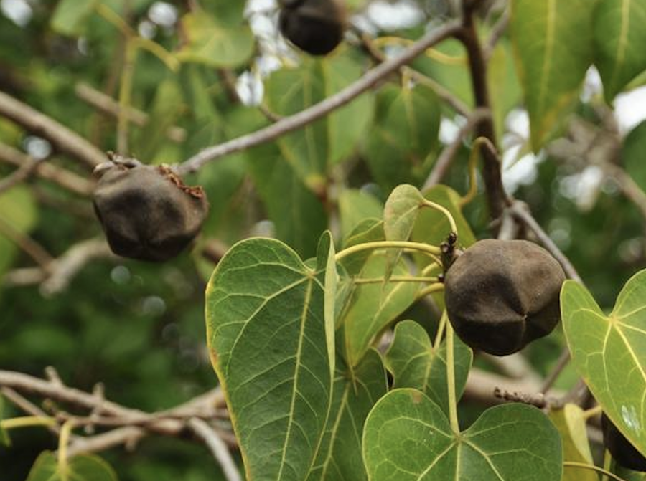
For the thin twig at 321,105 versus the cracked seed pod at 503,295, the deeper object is the thin twig.
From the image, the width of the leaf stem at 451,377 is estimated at 0.2cm.
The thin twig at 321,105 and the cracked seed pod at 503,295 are 14.4cm apart.
